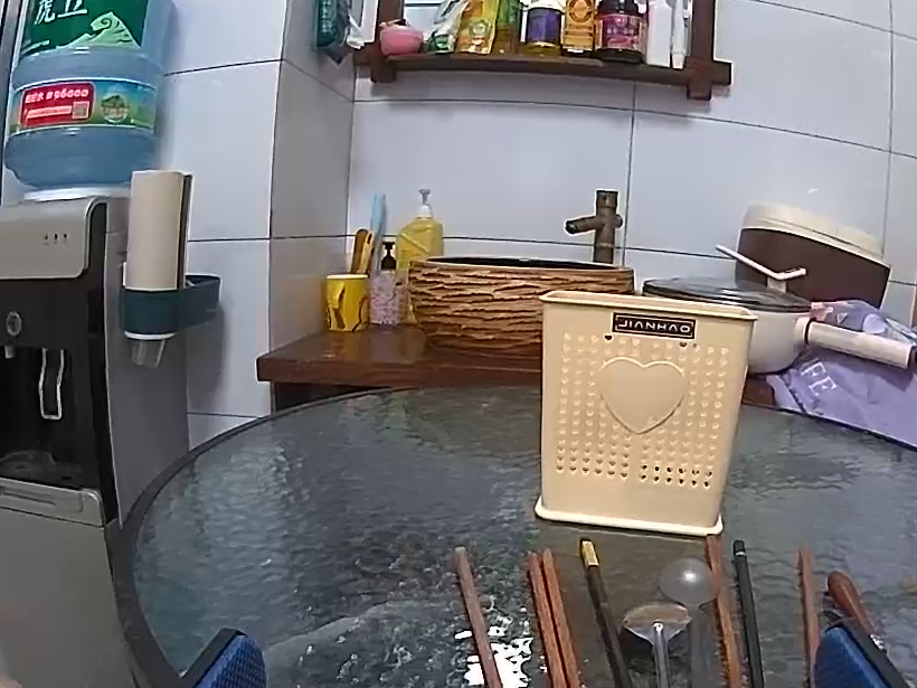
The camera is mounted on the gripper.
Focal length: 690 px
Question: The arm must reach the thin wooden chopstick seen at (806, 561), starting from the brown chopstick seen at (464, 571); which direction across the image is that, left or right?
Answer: right

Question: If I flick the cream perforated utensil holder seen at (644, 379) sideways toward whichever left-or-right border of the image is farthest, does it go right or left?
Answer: left

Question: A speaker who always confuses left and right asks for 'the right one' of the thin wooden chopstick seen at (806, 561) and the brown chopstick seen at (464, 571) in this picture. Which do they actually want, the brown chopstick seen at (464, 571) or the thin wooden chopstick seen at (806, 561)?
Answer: the brown chopstick

